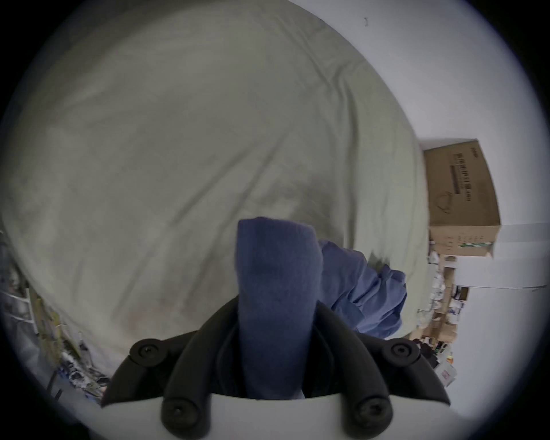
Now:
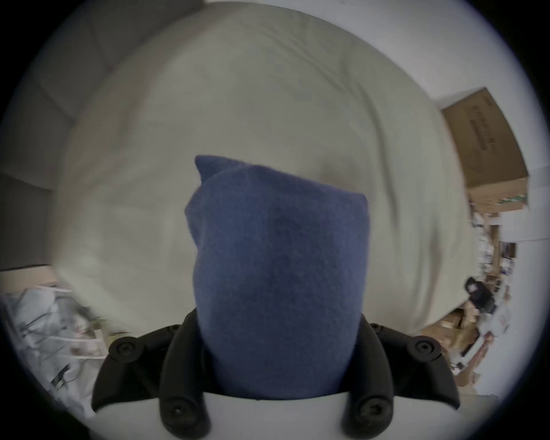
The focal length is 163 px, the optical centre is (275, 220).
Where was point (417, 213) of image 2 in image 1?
[371, 225]
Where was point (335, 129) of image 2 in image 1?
[297, 104]
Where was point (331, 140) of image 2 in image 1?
[287, 110]
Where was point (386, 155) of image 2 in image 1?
[348, 151]
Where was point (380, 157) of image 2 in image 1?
[341, 149]
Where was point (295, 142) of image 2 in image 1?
[244, 97]
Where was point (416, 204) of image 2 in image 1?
[371, 215]
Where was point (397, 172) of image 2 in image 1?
[357, 173]
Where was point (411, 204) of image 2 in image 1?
[365, 212]
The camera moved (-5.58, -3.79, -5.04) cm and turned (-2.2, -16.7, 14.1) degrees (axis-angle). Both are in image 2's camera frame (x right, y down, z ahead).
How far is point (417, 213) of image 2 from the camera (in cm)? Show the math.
Match in image 1: (371, 225)
Lens distortion: too large to triangulate
Depth by eye ≈ 25.7 cm
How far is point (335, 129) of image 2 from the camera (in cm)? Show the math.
Match in image 1: (297, 104)
Lens distortion: too large to triangulate
Depth by eye ≈ 23.1 cm
